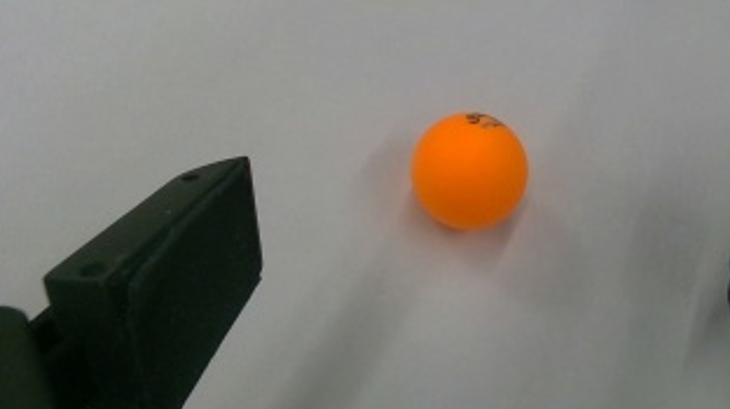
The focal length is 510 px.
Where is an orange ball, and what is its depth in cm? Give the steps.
Position in the image: (469, 174)
Endpoints: (410, 172), (527, 172)
Size in pixels = 527 − 410 = 117 px
Actual size ≈ 3.9 cm
Distance = focal length × actual size / size in pixels = 510 × 3.9 / 117 = 17.0 cm
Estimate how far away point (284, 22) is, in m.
0.222
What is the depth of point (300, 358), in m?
0.152
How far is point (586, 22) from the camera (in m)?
0.260
